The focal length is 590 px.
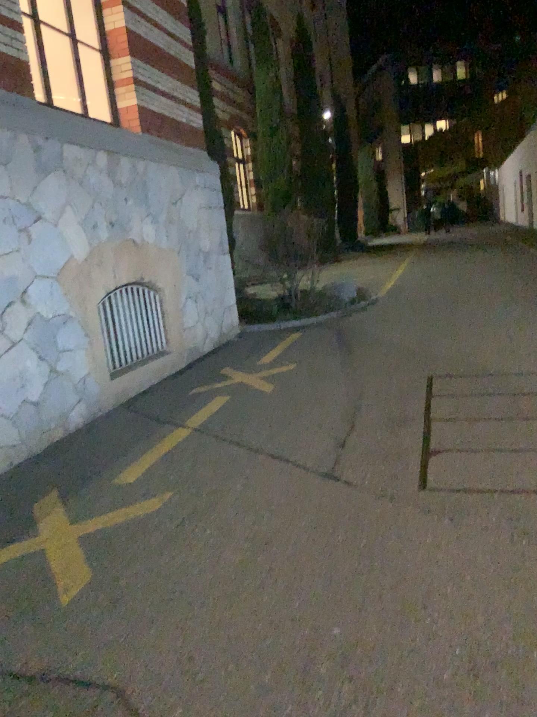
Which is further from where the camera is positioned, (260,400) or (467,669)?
(260,400)

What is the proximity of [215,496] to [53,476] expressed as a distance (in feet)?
3.97

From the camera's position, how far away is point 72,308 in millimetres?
4742

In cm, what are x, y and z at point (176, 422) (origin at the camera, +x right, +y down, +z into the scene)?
(-70, 55, 454)

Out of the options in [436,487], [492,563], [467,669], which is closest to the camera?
[467,669]

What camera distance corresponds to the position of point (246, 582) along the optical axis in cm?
241

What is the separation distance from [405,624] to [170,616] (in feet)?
2.86

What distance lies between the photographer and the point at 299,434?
4.15 m

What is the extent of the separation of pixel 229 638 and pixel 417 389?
303cm

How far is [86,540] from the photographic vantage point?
289 centimetres

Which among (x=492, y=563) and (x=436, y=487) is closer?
(x=492, y=563)

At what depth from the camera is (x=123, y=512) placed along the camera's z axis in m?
3.12

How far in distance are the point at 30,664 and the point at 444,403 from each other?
324 centimetres

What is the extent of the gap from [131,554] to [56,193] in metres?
3.08

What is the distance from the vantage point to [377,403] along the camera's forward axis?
14.9ft

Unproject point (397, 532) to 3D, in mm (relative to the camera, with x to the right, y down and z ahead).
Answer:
(589, 822, 2695)

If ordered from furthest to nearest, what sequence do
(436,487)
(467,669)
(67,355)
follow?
1. (67,355)
2. (436,487)
3. (467,669)

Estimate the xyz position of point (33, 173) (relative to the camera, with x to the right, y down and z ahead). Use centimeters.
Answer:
(-174, -131, 442)

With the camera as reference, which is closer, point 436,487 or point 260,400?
point 436,487

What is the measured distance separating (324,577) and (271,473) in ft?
3.70

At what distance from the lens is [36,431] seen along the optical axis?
4254mm

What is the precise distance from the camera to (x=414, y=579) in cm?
232

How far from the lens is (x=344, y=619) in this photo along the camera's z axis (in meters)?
2.11
